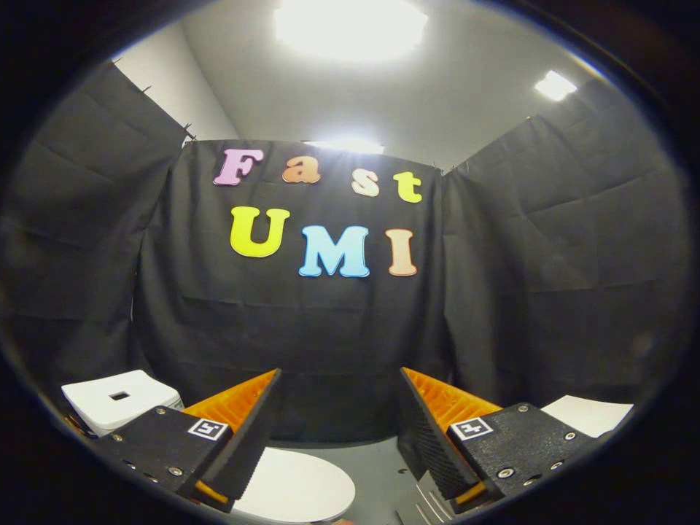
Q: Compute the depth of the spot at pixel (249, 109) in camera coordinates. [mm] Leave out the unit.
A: 2593
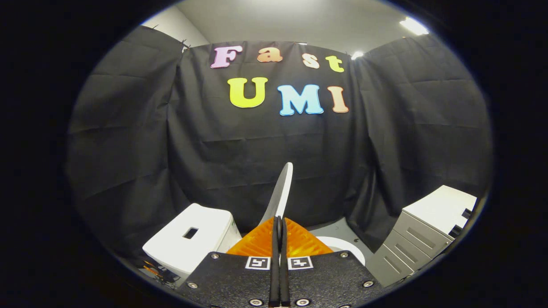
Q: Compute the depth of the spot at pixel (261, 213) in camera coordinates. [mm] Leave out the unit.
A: 1093
